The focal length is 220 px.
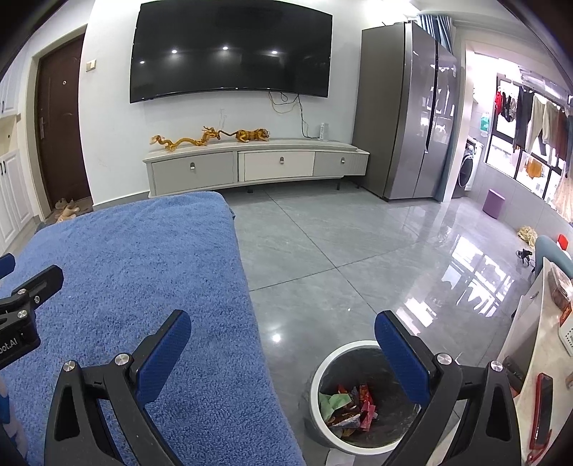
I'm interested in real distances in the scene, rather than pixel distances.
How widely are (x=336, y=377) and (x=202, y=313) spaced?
371mm

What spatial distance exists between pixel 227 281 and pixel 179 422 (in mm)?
169

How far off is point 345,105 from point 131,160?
1901 mm

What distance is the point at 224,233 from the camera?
1.120 feet

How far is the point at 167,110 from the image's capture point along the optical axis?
3.898 feet

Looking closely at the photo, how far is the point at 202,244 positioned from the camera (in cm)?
31.4

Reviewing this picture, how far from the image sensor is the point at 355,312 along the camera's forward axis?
80.2 cm

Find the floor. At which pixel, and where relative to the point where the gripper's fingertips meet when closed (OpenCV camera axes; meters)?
(340, 251), offset (0.302, -0.028, 1.000)

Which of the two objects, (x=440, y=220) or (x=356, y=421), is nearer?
(x=356, y=421)

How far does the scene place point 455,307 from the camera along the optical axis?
811 mm

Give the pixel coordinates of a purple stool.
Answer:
(493,203)

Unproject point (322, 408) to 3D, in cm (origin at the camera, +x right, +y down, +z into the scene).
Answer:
(8.8, 35.5, 39.5)

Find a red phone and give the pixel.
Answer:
(543, 408)

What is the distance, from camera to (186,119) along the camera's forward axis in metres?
1.288

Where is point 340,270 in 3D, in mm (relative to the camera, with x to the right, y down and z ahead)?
(268, 96, 1004)

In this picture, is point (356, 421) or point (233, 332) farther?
point (356, 421)

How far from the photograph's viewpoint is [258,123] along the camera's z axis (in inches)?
60.24

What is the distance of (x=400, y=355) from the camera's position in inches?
3.14

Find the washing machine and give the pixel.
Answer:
(468, 168)

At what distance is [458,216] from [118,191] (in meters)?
3.241

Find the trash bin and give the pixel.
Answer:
(322, 405)

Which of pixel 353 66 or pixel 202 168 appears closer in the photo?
pixel 202 168
